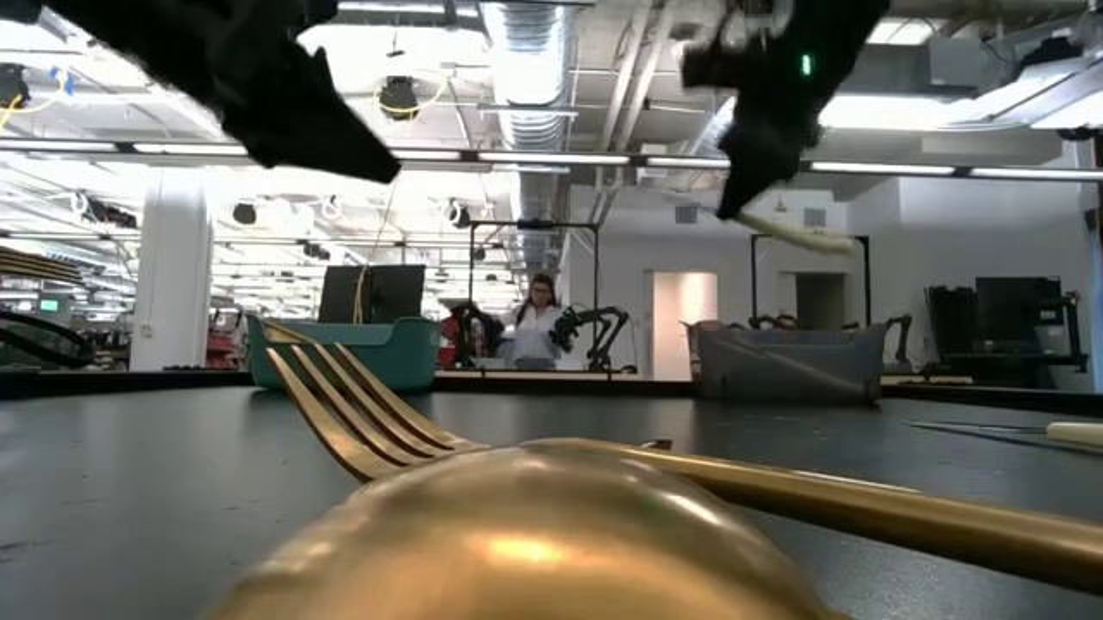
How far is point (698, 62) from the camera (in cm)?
38.1
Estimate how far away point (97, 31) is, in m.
0.302
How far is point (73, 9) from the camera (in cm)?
29.2
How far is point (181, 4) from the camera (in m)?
0.297
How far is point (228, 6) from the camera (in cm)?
25.3
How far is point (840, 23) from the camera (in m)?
0.348
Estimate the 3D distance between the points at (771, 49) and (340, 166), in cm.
30.0
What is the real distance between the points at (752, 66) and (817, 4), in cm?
5.0
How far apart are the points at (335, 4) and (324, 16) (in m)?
0.013
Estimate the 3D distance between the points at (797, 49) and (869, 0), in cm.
4.5
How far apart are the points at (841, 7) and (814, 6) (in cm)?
1.6
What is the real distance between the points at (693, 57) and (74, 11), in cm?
35.6
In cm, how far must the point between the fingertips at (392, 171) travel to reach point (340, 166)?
3.5
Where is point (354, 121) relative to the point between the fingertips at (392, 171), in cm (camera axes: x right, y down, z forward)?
-1.2, -2.1, -3.7
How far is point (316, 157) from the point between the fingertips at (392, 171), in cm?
5.0
